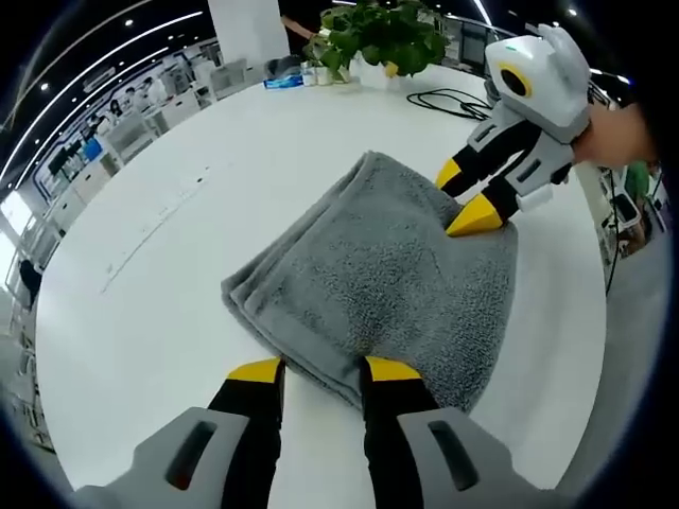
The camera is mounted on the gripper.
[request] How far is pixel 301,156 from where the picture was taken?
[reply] I'd estimate 28.4 cm.
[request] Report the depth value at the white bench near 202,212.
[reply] 24.3 cm or so.
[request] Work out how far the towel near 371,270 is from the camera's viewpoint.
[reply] Looks like 14.3 cm.
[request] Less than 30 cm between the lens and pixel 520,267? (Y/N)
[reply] Y.
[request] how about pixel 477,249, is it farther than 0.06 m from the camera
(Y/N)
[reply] Y.
